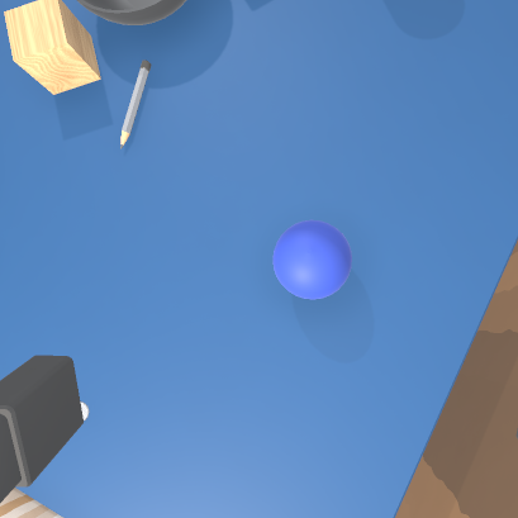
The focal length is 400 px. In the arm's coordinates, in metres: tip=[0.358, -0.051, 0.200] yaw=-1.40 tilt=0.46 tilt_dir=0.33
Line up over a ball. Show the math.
Ball: at (312, 260)
Where the gripper would land: (330, 355)
Error right in the image: about -0.014 m
Error up in the image: about 0.073 m
Image right, in the arm's axes = (cos(yaw), sin(yaw)) = (cos(-1.40), sin(-1.40)) = (0.170, -0.985)
Image up, in the arm's axes = (-sin(yaw), cos(yaw)) = (0.985, 0.170)
Move = error right * image right + error up * image up = -0.014 * (0.170, -0.985) + 0.073 * (0.985, 0.170) = (0.070, 0.026) m
Target = tip + move = (0.358, -0.051) + (0.070, 0.026) = (0.428, -0.025) m
Length of the move = sqrt(0.070^2 + 0.026^2) = 0.075 m
Lined up before moving (within 0.02 m)? 0.075 >= 0.02, so no
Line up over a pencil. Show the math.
Pencil: at (134, 101)
Where the gripper would land: (330, 355)
Error right in the image: about -0.201 m
Error up in the image: about 0.244 m
Image right, in the arm's axes = (cos(yaw), sin(yaw)) = (cos(-1.40), sin(-1.40)) = (0.170, -0.985)
Image up, in the arm's axes = (-sin(yaw), cos(yaw)) = (0.985, 0.170)
Move = error right * image right + error up * image up = -0.201 * (0.170, -0.985) + 0.244 * (0.985, 0.170) = (0.206, 0.239) m
Target = tip + move = (0.358, -0.051) + (0.206, 0.239) = (0.564, 0.188) m
Length of the move = sqrt(0.206^2 + 0.239^2) = 0.316 m
Lined up before moving (within 0.02 m)? 0.316 >= 0.02, so no
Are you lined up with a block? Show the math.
Block: at (52, 44)
Where the gripper would land: (330, 355)
Error right in the image: about -0.258 m
Error up in the image: about 0.273 m
Image right, in the arm's axes = (cos(yaw), sin(yaw)) = (cos(-1.40), sin(-1.40)) = (0.170, -0.985)
Image up, in the arm's axes = (-sin(yaw), cos(yaw)) = (0.985, 0.170)
Move = error right * image right + error up * image up = -0.258 * (0.170, -0.985) + 0.273 * (0.985, 0.170) = (0.225, 0.301) m
Target = tip + move = (0.358, -0.051) + (0.225, 0.301) = (0.583, 0.250) m
Length of the move = sqrt(0.225^2 + 0.301^2) = 0.376 m
Lined up (within 0.02 m)? 0.376 >= 0.02, so no
